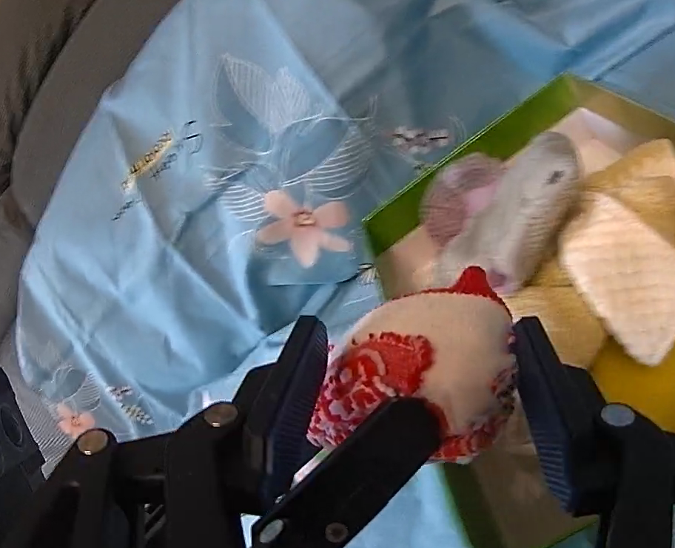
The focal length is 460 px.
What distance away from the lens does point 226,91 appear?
40.0 centimetres

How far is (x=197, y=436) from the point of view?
0.264 ft

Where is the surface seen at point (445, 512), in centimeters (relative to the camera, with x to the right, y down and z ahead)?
(5.7, 14.6, 24.1)

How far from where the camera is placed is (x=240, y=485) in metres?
0.076

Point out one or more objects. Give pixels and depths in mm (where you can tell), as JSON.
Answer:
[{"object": "grey sofa", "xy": [50, 24]}, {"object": "grey plush", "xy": [533, 194], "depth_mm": 199}]

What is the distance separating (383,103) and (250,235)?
7.05 inches

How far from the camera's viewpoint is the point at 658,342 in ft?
0.493

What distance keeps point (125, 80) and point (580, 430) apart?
1.825 feet

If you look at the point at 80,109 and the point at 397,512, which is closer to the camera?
the point at 397,512

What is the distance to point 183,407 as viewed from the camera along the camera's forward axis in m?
0.643

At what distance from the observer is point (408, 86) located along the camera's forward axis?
1.229ft

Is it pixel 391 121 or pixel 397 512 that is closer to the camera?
pixel 397 512

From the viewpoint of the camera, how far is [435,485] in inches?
10.17

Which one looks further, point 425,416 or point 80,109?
point 80,109

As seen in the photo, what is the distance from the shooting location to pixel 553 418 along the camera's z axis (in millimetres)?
80

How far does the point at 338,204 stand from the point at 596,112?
238 mm

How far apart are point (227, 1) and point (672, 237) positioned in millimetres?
413

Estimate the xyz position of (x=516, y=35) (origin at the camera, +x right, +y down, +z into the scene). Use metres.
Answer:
(0.159, -0.218, 0.353)
